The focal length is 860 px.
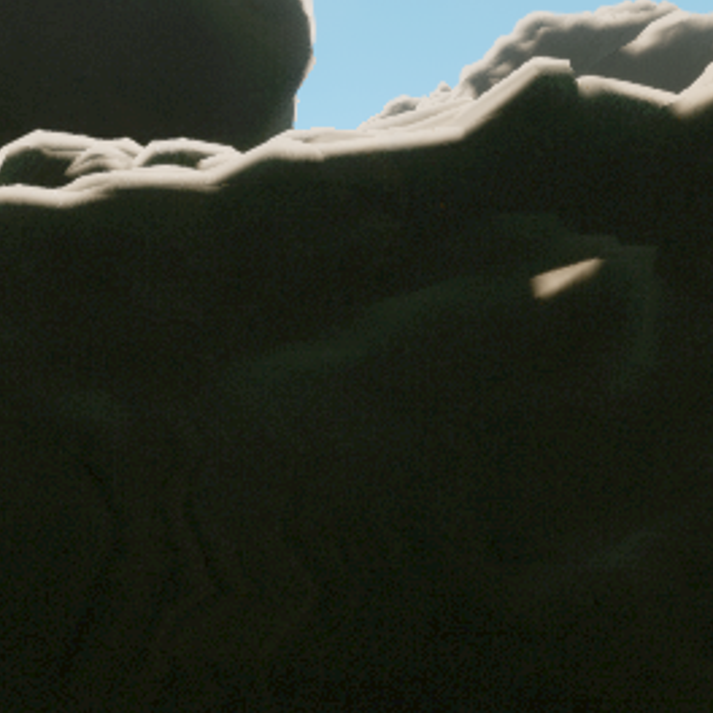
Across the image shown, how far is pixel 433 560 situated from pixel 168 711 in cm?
317

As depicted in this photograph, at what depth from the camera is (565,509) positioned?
6.54 m

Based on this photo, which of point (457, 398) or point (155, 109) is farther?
point (155, 109)

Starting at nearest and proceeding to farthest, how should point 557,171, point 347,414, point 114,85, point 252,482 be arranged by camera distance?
point 347,414, point 252,482, point 557,171, point 114,85

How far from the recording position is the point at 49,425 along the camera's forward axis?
893cm

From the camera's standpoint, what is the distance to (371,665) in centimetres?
712

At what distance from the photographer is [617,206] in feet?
27.8

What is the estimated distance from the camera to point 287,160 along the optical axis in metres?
8.65

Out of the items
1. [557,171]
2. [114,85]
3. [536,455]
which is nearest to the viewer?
[536,455]

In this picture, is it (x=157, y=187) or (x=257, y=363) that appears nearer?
(x=257, y=363)

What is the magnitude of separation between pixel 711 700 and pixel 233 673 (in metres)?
4.20

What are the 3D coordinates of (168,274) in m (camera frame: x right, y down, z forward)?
(-1.82, -0.74, 8.77)

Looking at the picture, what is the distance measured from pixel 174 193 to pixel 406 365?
10.2 feet

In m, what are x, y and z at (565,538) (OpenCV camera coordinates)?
(1.68, 1.48, 6.70)

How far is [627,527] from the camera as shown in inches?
264

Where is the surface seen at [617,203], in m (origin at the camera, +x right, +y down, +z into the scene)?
(2.51, -1.40, 8.48)

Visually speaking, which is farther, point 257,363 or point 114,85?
point 114,85

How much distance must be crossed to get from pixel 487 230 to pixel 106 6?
34987mm

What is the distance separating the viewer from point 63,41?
38.1 m

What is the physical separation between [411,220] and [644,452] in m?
3.49

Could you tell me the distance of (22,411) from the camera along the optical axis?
8.89m

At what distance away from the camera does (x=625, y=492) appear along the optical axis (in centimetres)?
645

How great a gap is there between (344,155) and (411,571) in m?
4.11
